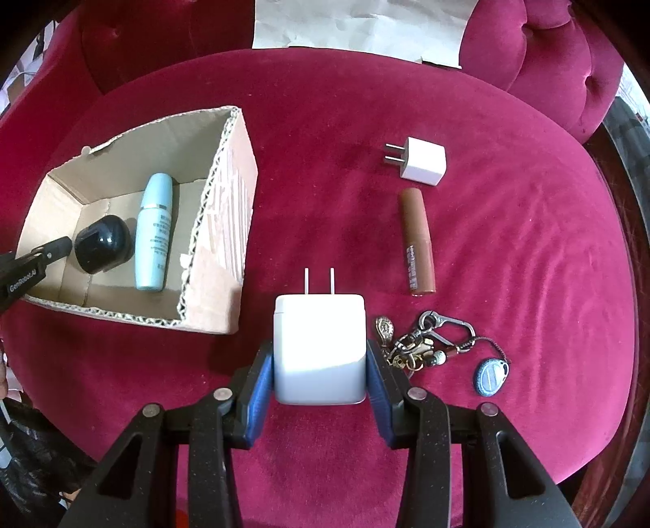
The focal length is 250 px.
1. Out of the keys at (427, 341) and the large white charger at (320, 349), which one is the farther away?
the keys
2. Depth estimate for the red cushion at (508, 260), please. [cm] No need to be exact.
16 cm
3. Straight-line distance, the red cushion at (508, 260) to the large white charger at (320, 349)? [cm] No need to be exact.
17 cm
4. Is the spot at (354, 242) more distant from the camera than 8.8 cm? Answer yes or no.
yes
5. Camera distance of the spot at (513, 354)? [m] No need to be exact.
0.14 m
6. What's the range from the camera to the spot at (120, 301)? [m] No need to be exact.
0.14 m
